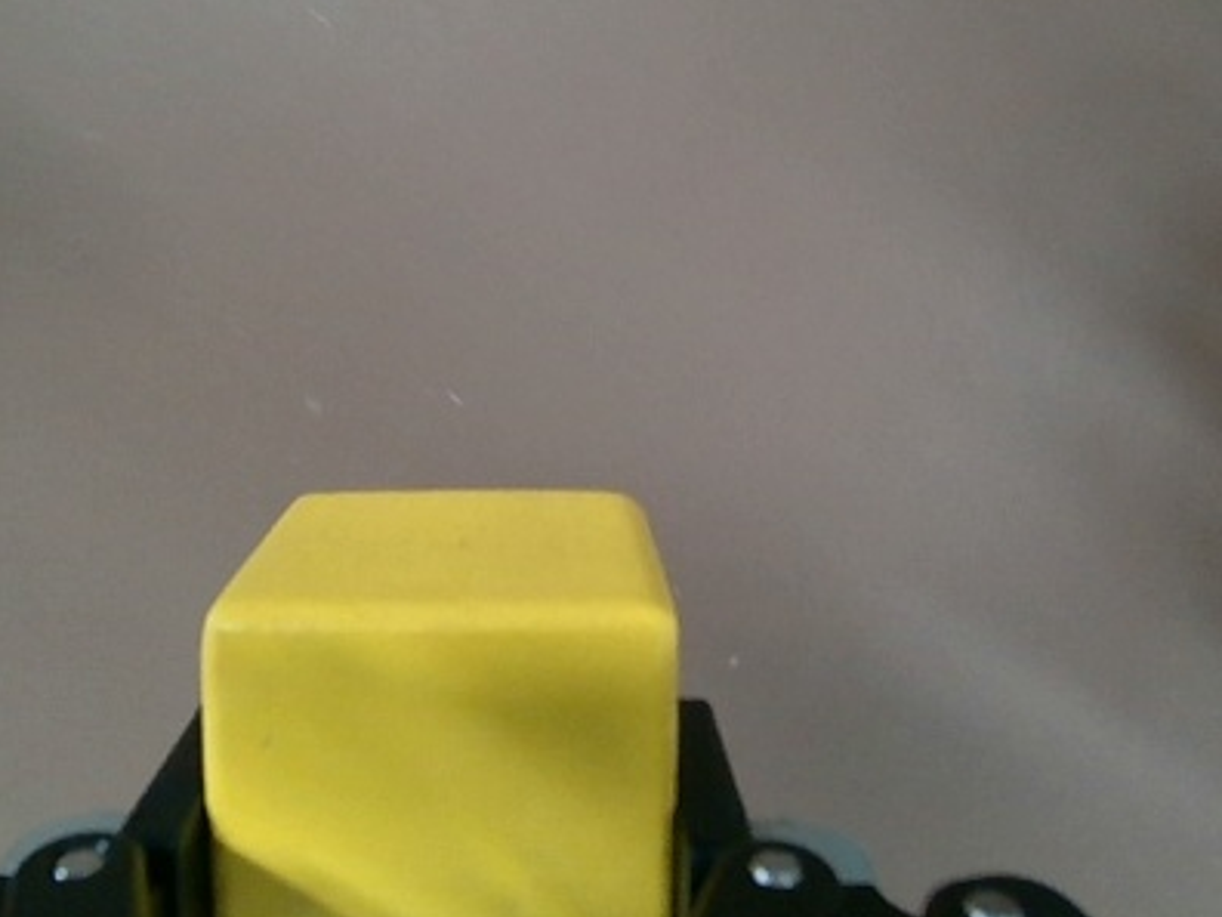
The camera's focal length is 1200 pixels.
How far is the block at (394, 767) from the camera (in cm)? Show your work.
True size ≈ 5.2 cm
Edges: (205, 767), (674, 767)
Size in the image = 674 - 205 = 469 px
Distance = focal length · true size / size in the image = 1200 · 5.2 / 469 = 13.3 cm
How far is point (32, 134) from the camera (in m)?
0.440
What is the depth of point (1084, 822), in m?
0.478
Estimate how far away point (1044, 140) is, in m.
0.435
